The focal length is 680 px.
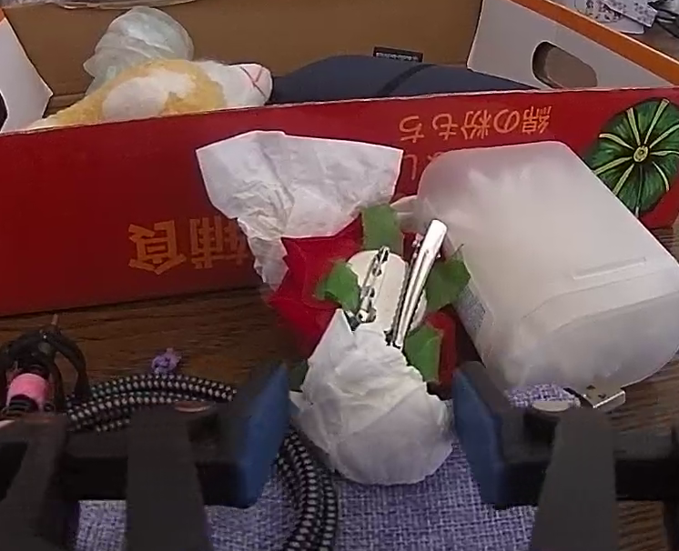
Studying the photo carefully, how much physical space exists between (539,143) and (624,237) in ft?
0.18

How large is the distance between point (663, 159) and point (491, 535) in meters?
0.19

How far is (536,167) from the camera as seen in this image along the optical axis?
0.725 feet

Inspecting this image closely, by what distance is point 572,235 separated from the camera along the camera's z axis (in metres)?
0.19

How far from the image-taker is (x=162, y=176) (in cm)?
21.0

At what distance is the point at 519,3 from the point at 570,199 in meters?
0.24

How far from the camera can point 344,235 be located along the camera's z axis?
0.20 metres

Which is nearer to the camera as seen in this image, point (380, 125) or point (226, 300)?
point (380, 125)

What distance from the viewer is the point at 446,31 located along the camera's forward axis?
0.44 meters

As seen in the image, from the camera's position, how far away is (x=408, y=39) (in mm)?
440

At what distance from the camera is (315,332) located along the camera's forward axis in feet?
0.60

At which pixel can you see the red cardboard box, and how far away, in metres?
[88,229], 0.215 metres

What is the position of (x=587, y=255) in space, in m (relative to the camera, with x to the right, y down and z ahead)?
(0.072, -0.005, 0.188)

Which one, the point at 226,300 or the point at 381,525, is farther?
the point at 226,300

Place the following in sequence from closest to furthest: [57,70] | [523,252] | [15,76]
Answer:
1. [523,252]
2. [15,76]
3. [57,70]

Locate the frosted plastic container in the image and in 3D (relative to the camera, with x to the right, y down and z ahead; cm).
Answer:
(548, 275), at (5.8, 0.0, 18.2)

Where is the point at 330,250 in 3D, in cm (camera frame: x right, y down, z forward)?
(-0.3, -0.7, 19.8)

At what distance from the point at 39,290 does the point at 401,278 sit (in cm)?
12.7

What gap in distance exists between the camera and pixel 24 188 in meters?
0.20
